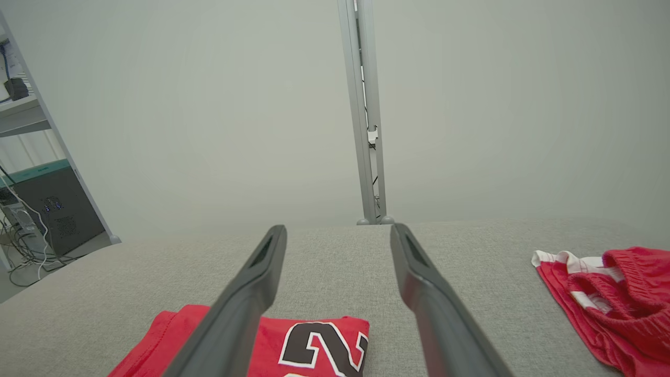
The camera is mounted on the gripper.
Along the viewing direction, how far away is the spot at pixel column 533, row 316?
Options: 512 mm | 235 mm | 108 mm | 50 mm
235 mm
Compare the spot at pixel column 75, row 72 with the spot at pixel column 435, row 45: which one is closer to the camera?
Options: the spot at pixel column 435, row 45 | the spot at pixel column 75, row 72
the spot at pixel column 435, row 45
Which one is more in the foreground, the spot at pixel column 100, row 131 or the spot at pixel column 516, row 140?
Options: the spot at pixel column 100, row 131 | the spot at pixel column 516, row 140
the spot at pixel column 516, row 140
